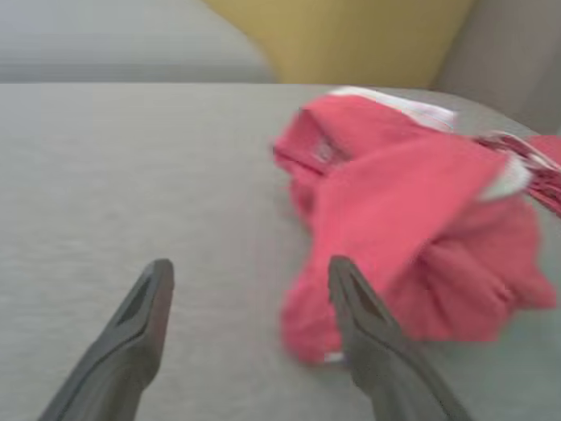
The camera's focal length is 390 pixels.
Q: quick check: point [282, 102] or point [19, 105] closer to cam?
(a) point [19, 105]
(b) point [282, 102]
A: a
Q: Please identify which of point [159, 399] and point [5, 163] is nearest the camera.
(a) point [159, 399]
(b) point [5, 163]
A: a
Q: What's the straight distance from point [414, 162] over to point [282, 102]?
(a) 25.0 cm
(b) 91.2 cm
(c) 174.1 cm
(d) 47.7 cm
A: a
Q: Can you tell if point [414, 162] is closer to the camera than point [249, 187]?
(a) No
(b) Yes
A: b
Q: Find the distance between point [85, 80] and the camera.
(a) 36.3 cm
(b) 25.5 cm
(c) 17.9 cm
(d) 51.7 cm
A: d
